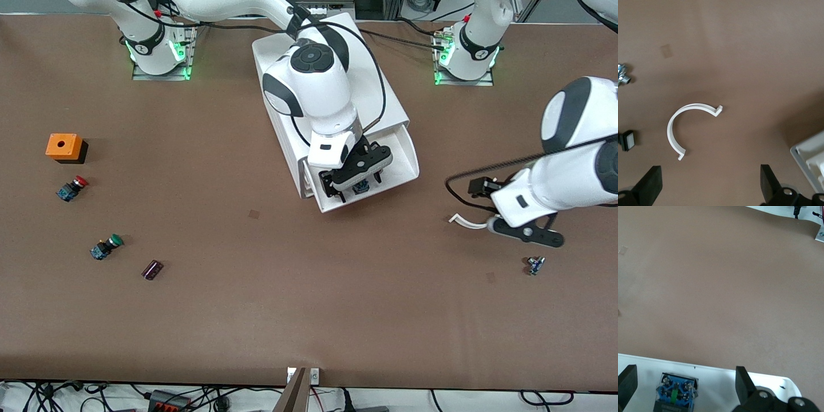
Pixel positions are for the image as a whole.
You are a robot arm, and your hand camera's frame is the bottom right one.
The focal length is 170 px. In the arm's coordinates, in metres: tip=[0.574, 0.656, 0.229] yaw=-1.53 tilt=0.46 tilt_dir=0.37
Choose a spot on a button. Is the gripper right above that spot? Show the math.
Button: pixel (675, 394)
Where the gripper would land: (691, 369)
Gap right in the picture ~ -0.012 m
Gap up in the picture ~ -0.022 m
Picture right, in the arm's axes = (cos(yaw), sin(yaw)) = (cos(-1.53), sin(-1.53)) = (0.041, -0.999)
Picture up, in the arm's axes = (-sin(yaw), cos(yaw)) = (0.999, 0.041)
Move = gap right * picture right + gap up * picture up = -0.012 * (0.041, -0.999) + (-0.022) * (0.999, 0.041) = (-0.022, 0.011) m
New position = tip + move = (0.574, 0.656) + (-0.022, 0.011) = (0.552, 0.667) m
Distance to move = sqrt((-0.022)**2 + 0.011**2) = 0.025 m
Lined up (within 0.02 m)? 0.025 >= 0.02, so no
